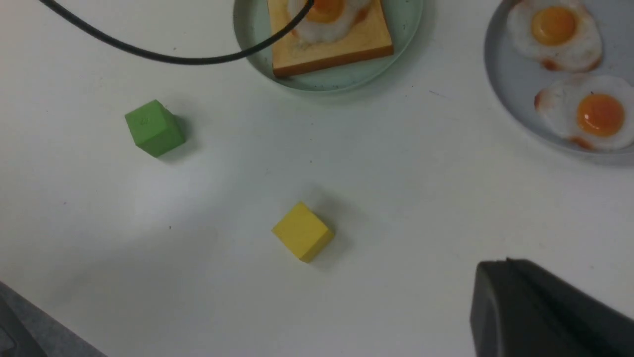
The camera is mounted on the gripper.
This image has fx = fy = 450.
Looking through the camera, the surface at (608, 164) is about 377 mm away.
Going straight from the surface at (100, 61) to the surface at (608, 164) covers 503 mm.
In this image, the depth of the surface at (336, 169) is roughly 411 mm.
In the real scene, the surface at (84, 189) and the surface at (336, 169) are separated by 250 mm, point to point.
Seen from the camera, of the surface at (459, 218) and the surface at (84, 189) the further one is the surface at (84, 189).
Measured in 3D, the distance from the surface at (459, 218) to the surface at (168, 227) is 264 mm.
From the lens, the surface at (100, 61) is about 483 mm away.
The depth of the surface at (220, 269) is 402 mm.
